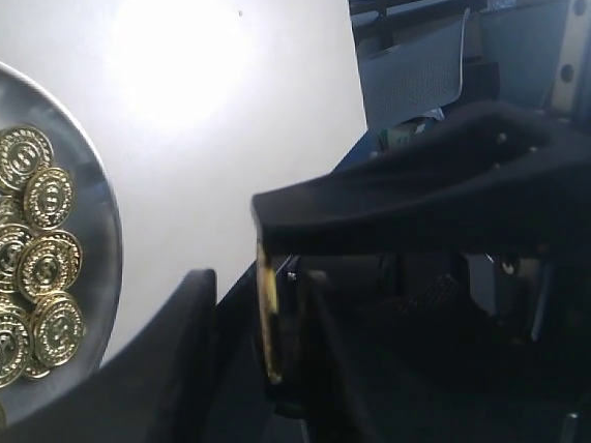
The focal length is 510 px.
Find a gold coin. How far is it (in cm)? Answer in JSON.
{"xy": [49, 194], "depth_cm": 28.4}
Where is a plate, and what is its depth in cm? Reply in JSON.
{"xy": [15, 100], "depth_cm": 26.6}
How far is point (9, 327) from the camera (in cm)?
25.5
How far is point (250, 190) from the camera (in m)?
0.494
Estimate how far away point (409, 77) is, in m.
1.293
